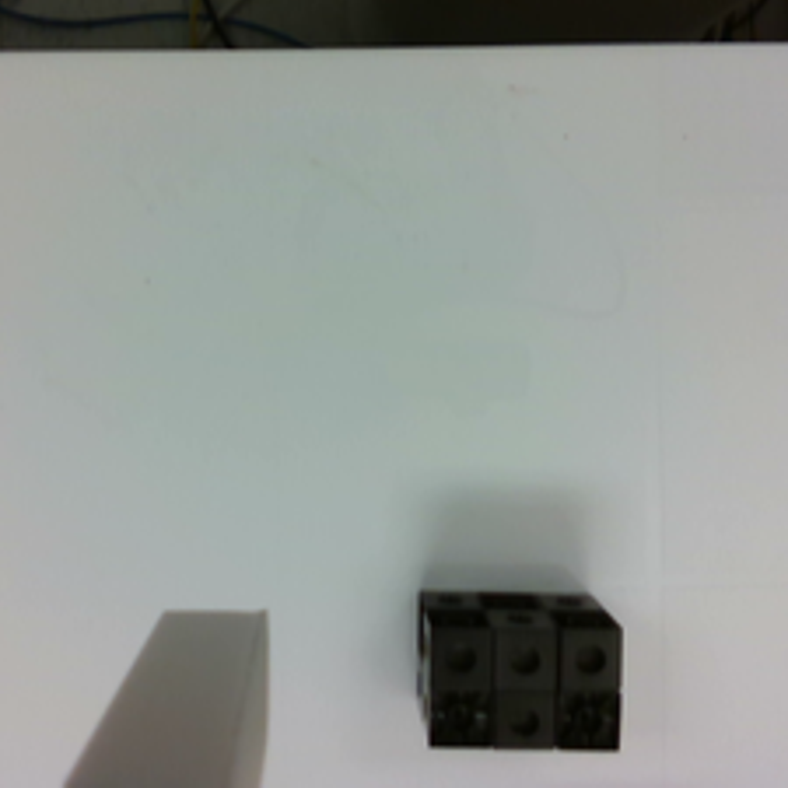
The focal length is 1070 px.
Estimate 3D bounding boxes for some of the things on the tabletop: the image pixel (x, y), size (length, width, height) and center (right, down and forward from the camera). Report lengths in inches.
- black cube block: [432, 604], [1.0, 0.5, 0.8], [0.5, 2.7, 13.9] in
- black cube block: [492, 600], [0.6, 0.1, 0.7], [1.4, 2.6, 13.9] in
- black cube block: [572, 600], [0.7, 0.1, 0.7], [2.2, 2.6, 14.0] in

